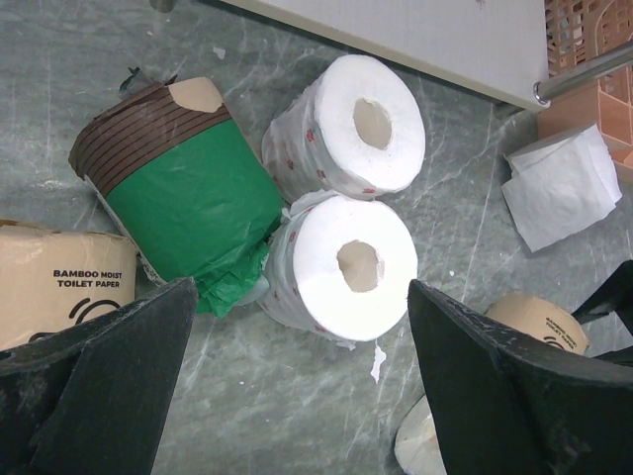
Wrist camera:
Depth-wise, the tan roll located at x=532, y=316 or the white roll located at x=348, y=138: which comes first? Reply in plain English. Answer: Comparing the tan roll located at x=532, y=316 with the white roll located at x=348, y=138, the nearer to the camera is the white roll.
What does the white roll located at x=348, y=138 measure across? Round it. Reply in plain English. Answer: In reality, the white roll located at x=348, y=138 is 6 inches wide.
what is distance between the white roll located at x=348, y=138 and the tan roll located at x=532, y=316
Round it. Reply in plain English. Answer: A string stretched from the white roll located at x=348, y=138 to the tan roll located at x=532, y=316 would measure 12 inches.
